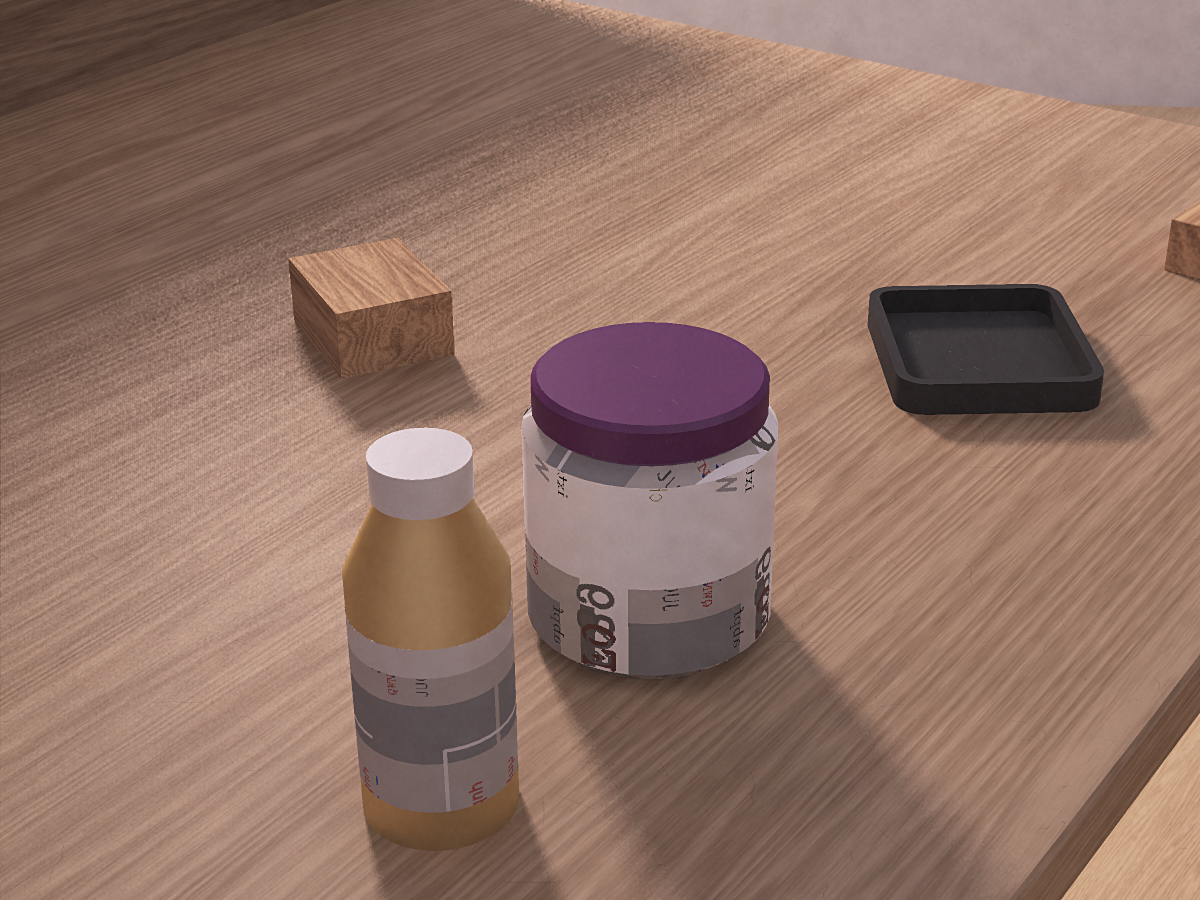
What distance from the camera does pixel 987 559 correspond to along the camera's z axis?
28.03 inches

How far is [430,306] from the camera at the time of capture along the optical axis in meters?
0.850

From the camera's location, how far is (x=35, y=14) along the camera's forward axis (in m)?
1.160

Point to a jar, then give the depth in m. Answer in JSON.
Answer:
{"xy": [649, 498], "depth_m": 0.605}

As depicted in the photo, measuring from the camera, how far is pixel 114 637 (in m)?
0.672

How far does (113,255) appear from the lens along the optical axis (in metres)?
0.971

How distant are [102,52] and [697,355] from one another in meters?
0.705

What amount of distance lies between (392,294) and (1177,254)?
390mm

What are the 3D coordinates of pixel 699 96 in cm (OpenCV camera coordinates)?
(6.2, -22.1, 118.1)

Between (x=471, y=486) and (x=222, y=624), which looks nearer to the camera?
(x=471, y=486)

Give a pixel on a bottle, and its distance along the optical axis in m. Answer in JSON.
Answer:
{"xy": [431, 649], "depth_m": 0.536}

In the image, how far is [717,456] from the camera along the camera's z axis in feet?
2.004

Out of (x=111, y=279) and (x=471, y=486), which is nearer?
(x=471, y=486)

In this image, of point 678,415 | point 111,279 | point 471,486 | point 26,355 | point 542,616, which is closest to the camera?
point 471,486

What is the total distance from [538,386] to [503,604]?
101mm

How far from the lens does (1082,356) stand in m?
0.833

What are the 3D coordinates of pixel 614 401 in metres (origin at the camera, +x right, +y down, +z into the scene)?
(0.005, -0.016, 0.613)

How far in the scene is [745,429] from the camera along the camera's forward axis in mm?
613

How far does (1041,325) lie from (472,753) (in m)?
0.432
